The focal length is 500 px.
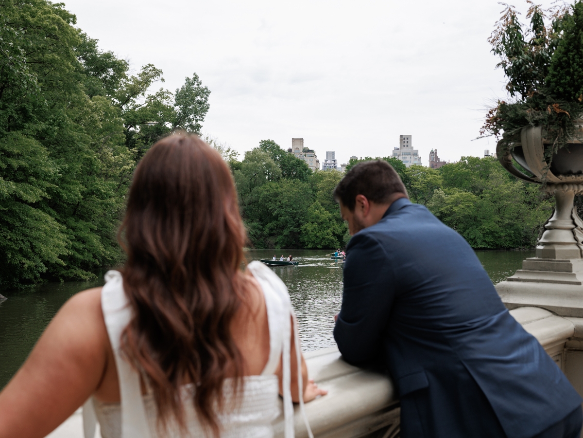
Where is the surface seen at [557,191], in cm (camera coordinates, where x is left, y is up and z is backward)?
(-150, 16, -283)

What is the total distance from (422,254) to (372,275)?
0.16m

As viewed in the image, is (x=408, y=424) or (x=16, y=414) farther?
(x=408, y=424)

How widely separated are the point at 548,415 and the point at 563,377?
19 cm

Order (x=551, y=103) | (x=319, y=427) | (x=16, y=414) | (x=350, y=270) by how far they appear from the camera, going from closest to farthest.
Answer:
1. (x=16, y=414)
2. (x=319, y=427)
3. (x=350, y=270)
4. (x=551, y=103)

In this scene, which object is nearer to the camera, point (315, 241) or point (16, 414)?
point (16, 414)

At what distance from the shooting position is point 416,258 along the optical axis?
1467 mm

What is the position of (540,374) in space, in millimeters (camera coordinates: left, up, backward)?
(-727, -452, -1469)

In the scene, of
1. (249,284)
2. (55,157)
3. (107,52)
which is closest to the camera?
(249,284)

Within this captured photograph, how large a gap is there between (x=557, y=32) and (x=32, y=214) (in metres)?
18.3

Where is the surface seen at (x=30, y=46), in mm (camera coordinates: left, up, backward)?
(8705, 5725, -16766)

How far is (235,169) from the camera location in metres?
56.8

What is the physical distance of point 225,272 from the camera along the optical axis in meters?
0.93

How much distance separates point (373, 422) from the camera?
149 cm

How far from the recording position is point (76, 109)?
70.5ft

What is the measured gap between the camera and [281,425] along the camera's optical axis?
1174 millimetres

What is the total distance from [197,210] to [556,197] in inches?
102

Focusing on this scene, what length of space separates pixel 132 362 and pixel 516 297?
239 cm

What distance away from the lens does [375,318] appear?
147 cm

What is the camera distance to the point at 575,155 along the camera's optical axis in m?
2.73

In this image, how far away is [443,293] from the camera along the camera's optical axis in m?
1.44

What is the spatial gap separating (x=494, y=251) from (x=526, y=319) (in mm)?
50666

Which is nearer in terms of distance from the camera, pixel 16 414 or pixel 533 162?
pixel 16 414
